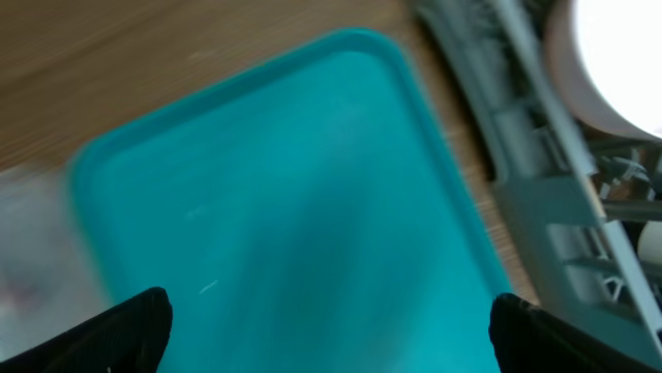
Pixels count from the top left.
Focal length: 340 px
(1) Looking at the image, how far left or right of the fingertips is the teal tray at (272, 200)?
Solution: 51 mm to the left.
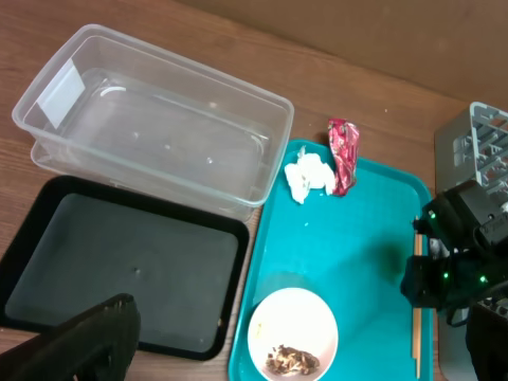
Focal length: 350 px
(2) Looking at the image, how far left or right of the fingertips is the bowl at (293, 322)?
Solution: 16 mm to the left.
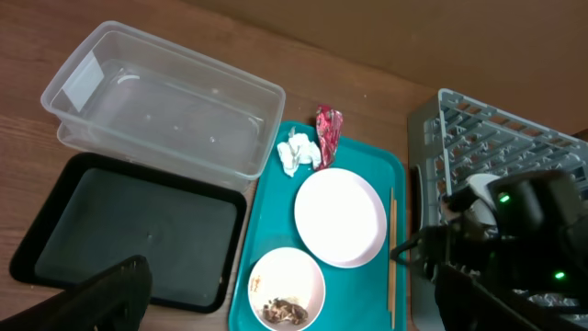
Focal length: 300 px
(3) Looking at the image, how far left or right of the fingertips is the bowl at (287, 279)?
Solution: 13 mm to the left.
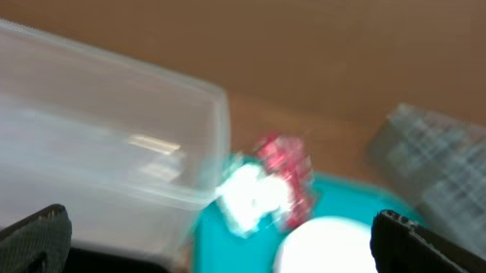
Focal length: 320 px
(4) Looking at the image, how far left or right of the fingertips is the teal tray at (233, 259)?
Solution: 11 mm to the right.
